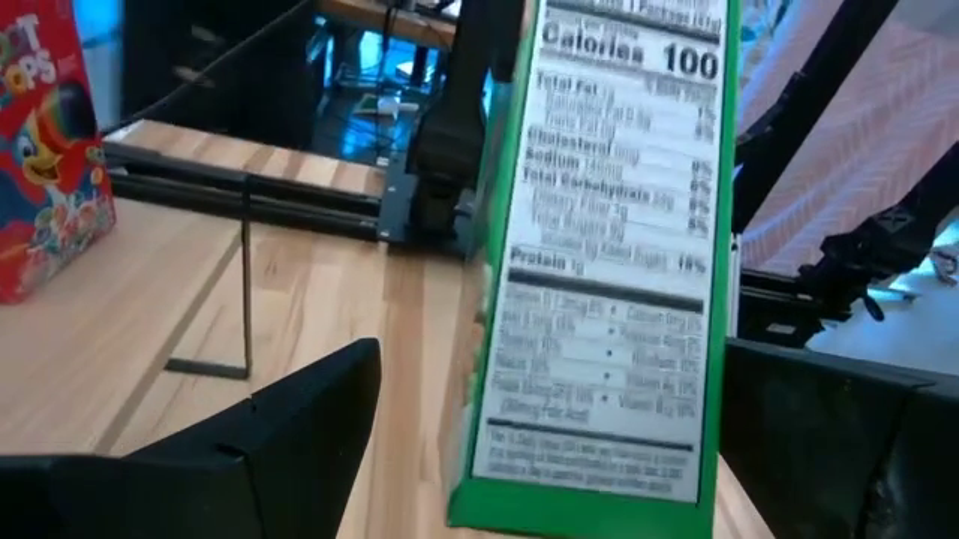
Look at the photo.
What is the current distance between the fingertips and the green box at (580,428)? Roughly is fine. Answer: ~33 mm
What is the current distance between the fingertips and the red cereal box at (57,214)? Roughly is fine. Answer: ~234 mm
